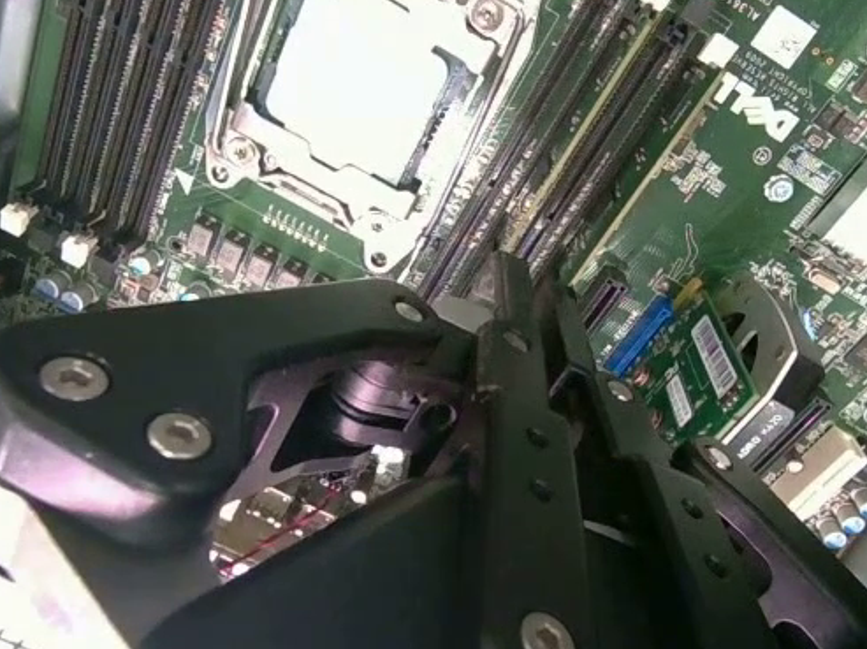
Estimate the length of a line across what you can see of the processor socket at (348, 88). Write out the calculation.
True size ~ 7.8 cm
Edges: (222, 54), (484, 125)
Apparent size = sqrt((484 - 222)**2 + (125 - 54)**2) = 271 px
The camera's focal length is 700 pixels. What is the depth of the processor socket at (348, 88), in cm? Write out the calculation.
Distance from the camera = focal length * true size / apparent size = 700 * 7.8 / 271 = 20.1 cm
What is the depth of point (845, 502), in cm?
25.5
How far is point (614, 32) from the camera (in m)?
0.19
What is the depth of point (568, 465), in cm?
9.4
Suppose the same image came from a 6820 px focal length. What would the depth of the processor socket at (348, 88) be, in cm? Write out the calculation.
Distance from the camera = focal length * true size / apparent size = 6820 * 7.8 / 271 = 196.3 cm
